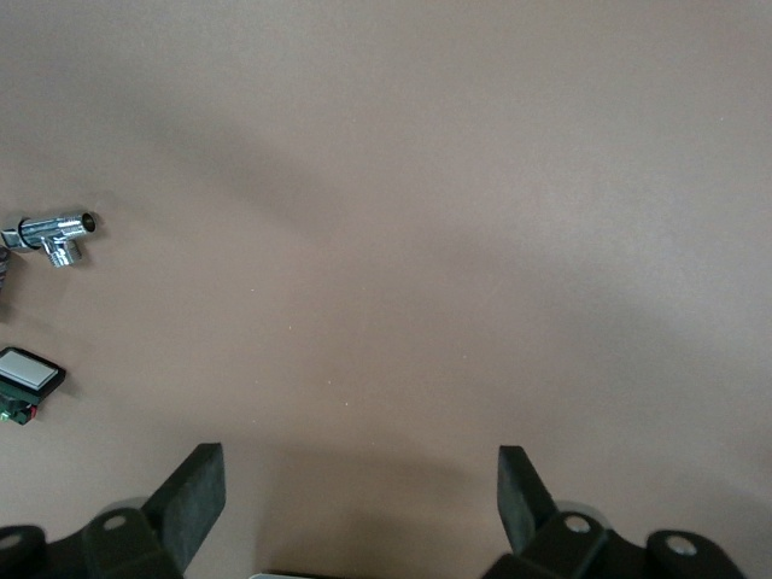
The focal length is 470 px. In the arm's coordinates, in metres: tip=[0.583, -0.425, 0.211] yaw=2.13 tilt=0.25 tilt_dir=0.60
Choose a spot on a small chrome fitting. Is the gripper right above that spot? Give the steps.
Small chrome fitting: pixel (54, 233)
Going straight down, the gripper lands at: (372, 283)
Error right in the picture ≈ -0.228 m
Error up in the picture ≈ 0.049 m
Picture right, in the arm's axes = (cos(yaw), sin(yaw)) = (cos(2.13), sin(2.13)) = (-0.531, 0.848)
Picture up, in the arm's axes = (-sin(yaw), cos(yaw)) = (-0.848, -0.531)
Move = error right · picture right + error up · picture up = -0.228 · (-0.531, 0.848) + 0.049 · (-0.848, -0.531) = (0.080, -0.219) m
Goal = tip + move = (0.583, -0.425) + (0.080, -0.219) = (0.663, -0.644) m
Distance to move = √(0.080² + (-0.219)²) = 0.233 m
Lined up (within 0.02 m)? 0.233 ≥ 0.02, so no
